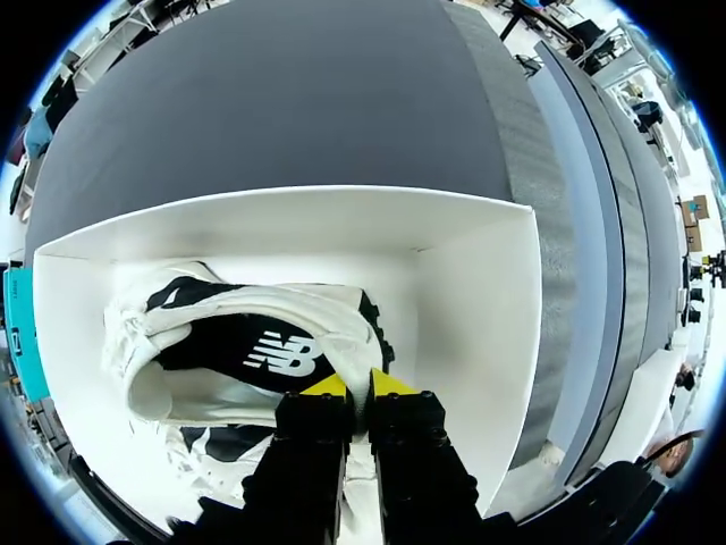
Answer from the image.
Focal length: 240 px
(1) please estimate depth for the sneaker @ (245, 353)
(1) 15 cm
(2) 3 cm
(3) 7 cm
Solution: (1)
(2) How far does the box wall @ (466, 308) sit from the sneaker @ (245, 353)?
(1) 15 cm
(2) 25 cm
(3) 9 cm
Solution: (1)
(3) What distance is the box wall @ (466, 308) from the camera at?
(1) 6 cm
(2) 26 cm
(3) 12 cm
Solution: (3)
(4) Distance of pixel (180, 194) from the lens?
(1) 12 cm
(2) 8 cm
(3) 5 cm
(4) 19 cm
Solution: (4)
